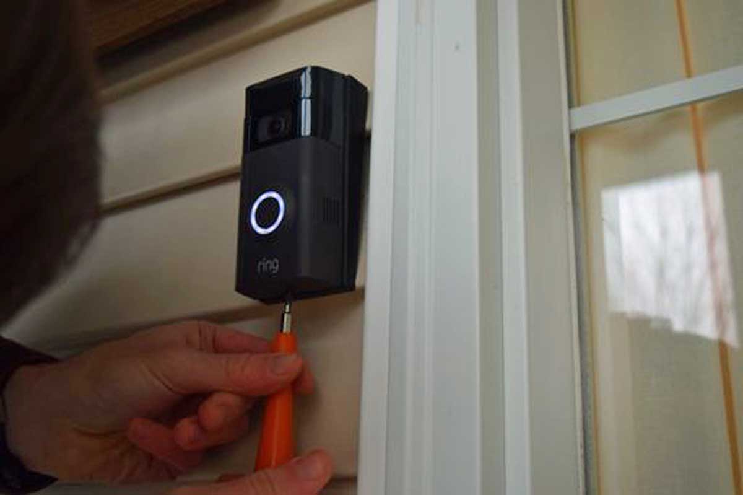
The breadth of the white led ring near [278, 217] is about 24 millimetres.
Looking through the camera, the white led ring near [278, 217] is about 655 millimetres away.
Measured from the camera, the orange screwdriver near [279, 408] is 644 millimetres away.
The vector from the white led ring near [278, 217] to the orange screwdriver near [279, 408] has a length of 99 millimetres.
